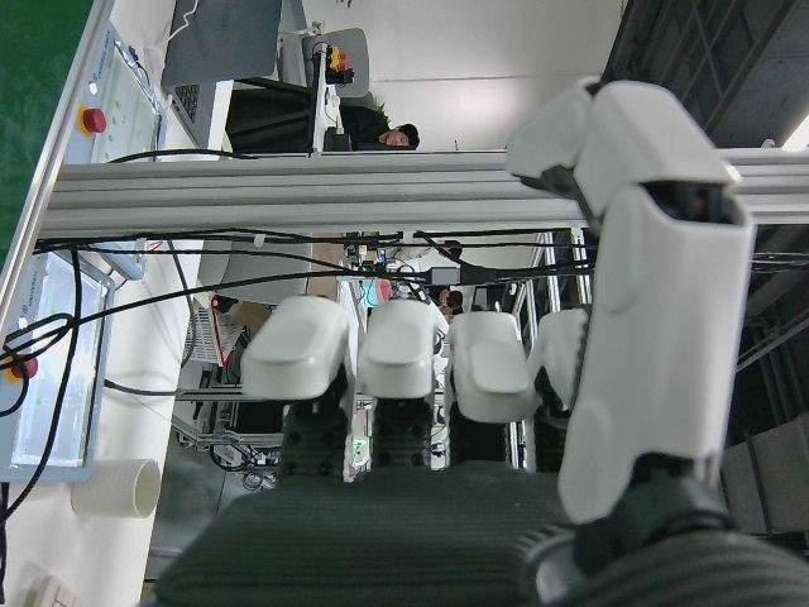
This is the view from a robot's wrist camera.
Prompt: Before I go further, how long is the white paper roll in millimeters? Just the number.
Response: 130

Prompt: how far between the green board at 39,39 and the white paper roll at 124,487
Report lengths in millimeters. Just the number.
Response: 662

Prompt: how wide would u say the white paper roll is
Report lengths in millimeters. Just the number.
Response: 78

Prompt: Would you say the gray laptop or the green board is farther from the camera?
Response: gray laptop

